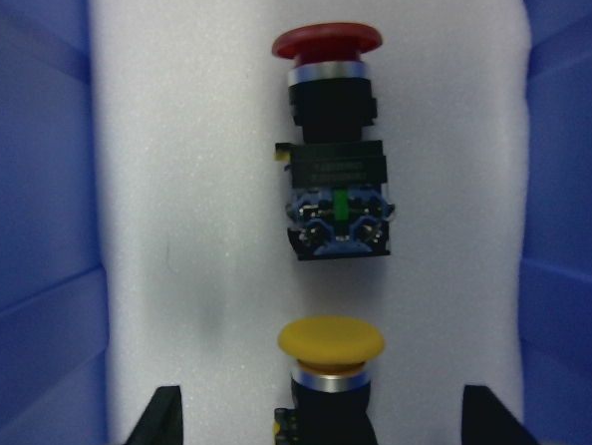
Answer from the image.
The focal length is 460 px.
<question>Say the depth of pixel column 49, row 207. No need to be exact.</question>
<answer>roughly 15 centimetres</answer>
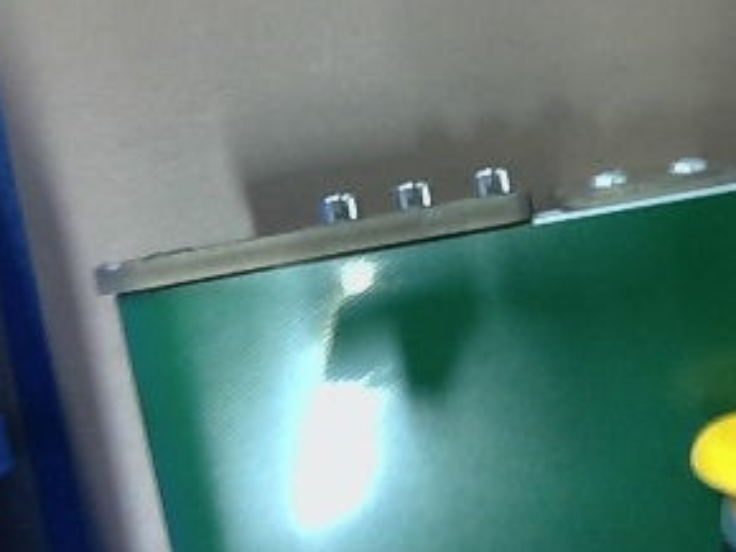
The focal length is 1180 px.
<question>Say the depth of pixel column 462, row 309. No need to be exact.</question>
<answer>roughly 21 centimetres</answer>
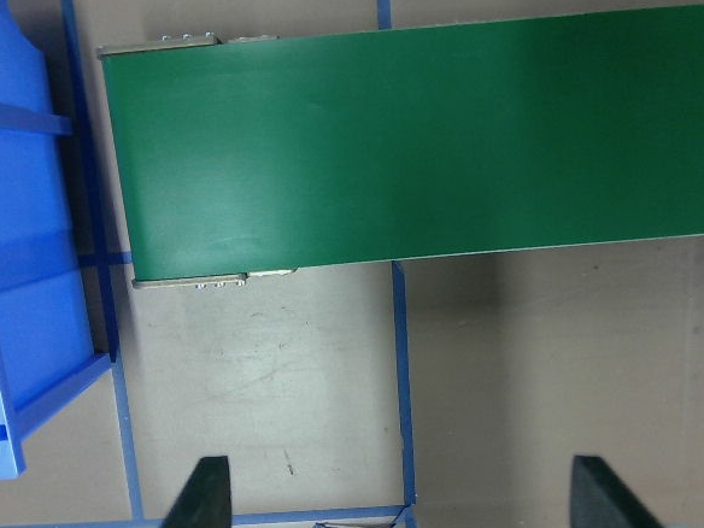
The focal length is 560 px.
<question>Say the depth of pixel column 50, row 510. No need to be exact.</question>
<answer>roughly 49 centimetres</answer>
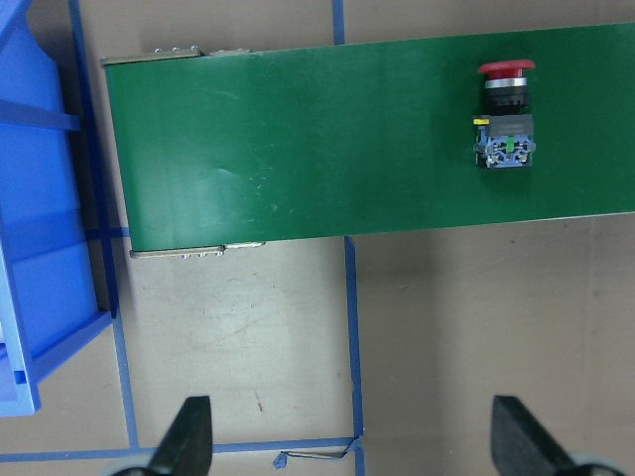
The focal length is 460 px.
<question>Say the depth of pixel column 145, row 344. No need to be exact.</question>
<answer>roughly 47 centimetres</answer>
